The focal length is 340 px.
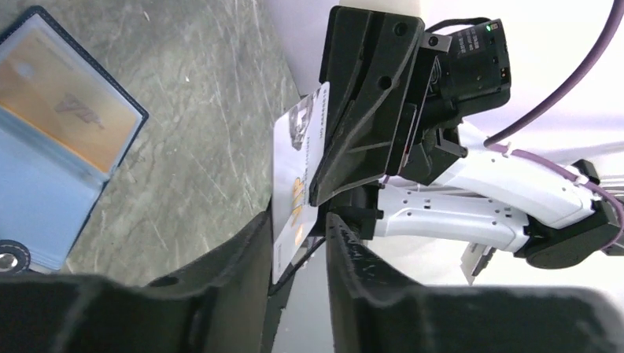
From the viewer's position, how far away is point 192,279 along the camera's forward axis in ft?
0.247

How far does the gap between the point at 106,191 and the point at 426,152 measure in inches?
10.88

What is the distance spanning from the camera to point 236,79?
1.465 ft

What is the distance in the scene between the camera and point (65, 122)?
222mm

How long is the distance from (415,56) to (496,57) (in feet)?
0.315

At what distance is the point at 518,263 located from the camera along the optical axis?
706mm

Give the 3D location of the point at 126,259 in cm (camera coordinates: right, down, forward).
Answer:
(-15.0, 6.7, 27.2)

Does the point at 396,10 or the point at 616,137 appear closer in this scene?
the point at 396,10

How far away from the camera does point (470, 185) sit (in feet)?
1.217

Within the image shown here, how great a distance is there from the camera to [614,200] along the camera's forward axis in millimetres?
378

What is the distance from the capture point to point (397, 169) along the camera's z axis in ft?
0.758

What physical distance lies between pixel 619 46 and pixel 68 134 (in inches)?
28.70

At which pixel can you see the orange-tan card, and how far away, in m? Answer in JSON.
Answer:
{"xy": [58, 105], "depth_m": 0.218}

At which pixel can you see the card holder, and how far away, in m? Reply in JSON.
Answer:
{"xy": [35, 187], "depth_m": 0.204}

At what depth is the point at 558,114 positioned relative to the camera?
61.1 centimetres

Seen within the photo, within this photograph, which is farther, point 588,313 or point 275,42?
point 275,42

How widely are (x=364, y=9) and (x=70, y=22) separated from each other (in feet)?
0.693

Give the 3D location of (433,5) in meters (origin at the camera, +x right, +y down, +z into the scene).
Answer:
(0.194, -0.273, 0.539)
